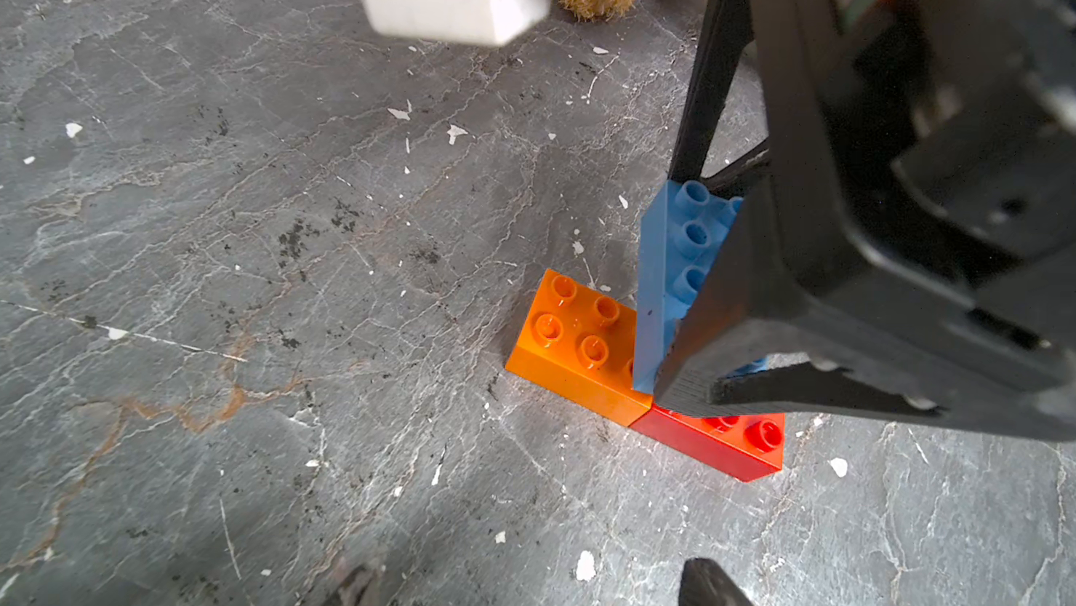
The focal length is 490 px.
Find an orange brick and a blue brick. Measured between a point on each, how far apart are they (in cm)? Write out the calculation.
Orange brick: at (572, 353), depth ≈ 16.0 cm
Blue brick: at (684, 226), depth ≈ 14.9 cm
Gap across the image ≈ 5.0 cm
Depth gap = 16.0 - 14.9 = 1.1 cm
Straight-line distance = sqrt(gap across the image^2 + depth gap^2) = sqrt(5.0^2 + 1.1^2) = 5.1 cm
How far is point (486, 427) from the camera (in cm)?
16.2
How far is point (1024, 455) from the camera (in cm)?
22.3
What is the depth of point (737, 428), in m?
0.16
